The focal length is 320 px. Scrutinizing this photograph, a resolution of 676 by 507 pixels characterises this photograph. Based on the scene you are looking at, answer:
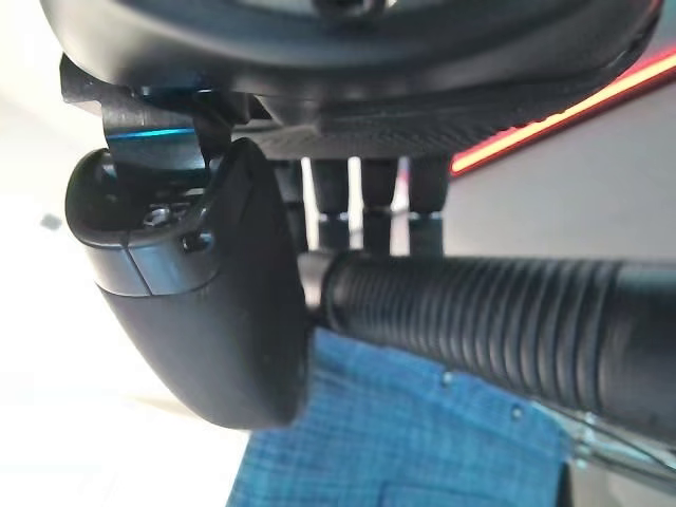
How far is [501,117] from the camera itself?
0.060 m

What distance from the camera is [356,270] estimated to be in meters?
0.086

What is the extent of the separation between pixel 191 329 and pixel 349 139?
0.053 m

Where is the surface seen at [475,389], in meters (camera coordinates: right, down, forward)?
(0.098, 0.088, 0.225)

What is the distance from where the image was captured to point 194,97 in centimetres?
5.3

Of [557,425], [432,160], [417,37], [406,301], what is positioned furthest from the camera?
[557,425]

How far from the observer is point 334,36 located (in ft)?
0.142

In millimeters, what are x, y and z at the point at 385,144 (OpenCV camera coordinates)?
(11, -28, 76)

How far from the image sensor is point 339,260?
91 millimetres

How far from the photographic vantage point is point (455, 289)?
66mm

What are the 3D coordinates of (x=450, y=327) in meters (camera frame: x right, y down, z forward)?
(0.023, 0.013, 0.066)

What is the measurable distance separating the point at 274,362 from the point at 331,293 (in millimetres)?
24

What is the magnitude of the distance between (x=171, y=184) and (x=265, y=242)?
0.021 m

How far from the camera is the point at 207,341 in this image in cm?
6.7

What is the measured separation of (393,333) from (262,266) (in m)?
0.034

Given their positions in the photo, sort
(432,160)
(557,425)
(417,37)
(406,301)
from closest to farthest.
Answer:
(417,37) < (406,301) < (432,160) < (557,425)

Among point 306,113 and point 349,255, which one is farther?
point 349,255

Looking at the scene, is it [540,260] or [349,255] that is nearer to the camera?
[540,260]

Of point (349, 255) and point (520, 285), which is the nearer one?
point (520, 285)

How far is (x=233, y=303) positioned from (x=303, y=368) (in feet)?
0.114

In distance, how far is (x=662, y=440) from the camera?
0.152 feet

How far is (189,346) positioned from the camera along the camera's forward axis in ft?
0.222
